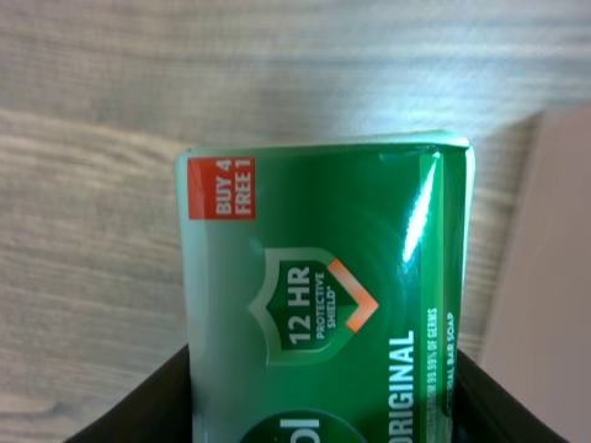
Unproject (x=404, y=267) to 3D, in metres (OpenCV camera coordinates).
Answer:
(0.018, 0.008, 0.066)

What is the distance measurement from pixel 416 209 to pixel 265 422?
0.149 feet

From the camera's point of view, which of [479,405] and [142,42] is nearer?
[479,405]

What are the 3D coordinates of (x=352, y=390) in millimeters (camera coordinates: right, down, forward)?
(10, 29, 68)

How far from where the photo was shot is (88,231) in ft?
0.75

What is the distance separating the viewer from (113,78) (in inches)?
8.47

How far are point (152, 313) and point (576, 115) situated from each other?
24.1cm

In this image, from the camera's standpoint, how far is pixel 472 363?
0.08 meters

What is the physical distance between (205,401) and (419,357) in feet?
0.13

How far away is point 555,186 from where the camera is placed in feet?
0.57

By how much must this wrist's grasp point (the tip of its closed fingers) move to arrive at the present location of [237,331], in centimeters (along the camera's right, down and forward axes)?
(-1.7, -1.5, -2.5)

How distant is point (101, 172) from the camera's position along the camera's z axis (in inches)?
8.78

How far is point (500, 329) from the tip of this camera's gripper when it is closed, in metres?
0.15

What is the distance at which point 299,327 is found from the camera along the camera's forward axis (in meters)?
0.07

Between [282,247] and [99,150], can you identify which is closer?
[282,247]

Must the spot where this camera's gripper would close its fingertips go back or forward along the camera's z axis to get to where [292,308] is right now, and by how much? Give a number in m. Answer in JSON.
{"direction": "back", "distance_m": 0.026}

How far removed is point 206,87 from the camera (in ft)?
0.69

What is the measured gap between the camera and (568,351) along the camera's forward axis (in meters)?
0.14

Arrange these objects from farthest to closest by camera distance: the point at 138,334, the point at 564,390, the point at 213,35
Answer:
the point at 138,334 → the point at 213,35 → the point at 564,390

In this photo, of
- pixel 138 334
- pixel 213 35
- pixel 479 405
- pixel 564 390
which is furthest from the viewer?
pixel 138 334

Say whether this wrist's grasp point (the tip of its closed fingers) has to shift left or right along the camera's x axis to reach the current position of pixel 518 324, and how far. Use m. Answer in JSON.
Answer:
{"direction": "right", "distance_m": 0.102}

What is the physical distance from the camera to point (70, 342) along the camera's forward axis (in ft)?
0.79

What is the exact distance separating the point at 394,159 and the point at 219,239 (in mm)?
32

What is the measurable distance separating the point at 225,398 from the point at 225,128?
16.5 centimetres

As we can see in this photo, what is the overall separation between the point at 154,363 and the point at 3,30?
0.19 m

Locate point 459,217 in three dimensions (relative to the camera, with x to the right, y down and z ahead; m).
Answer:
(0.028, -0.001, 0.066)

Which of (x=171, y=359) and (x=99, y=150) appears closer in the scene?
(x=171, y=359)
